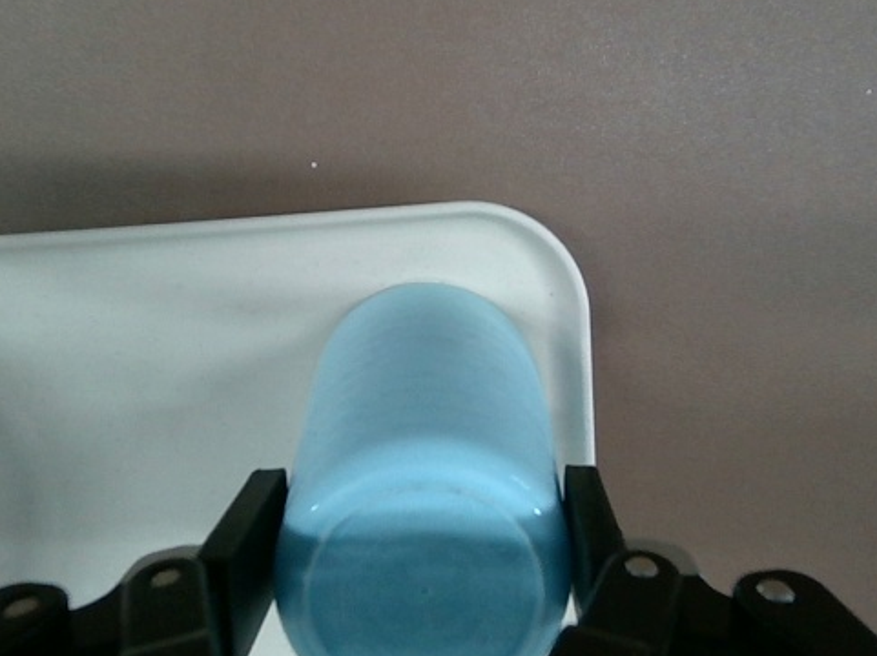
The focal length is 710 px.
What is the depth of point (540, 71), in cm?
20.0
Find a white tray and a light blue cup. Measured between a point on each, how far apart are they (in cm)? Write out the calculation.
White tray: pixel (103, 336), depth: about 19.8 cm
Light blue cup: pixel (420, 480), depth: about 12.8 cm
Offset across the image: about 9.6 cm
Depth offset = 19.8 - 12.8 = 7.0 cm
Total distance = sqrt(offset across the image^2 + depth offset^2) = sqrt(9.6^2 + 7.0^2) = 11.9 cm
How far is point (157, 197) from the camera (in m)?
0.195
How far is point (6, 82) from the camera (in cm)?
18.7
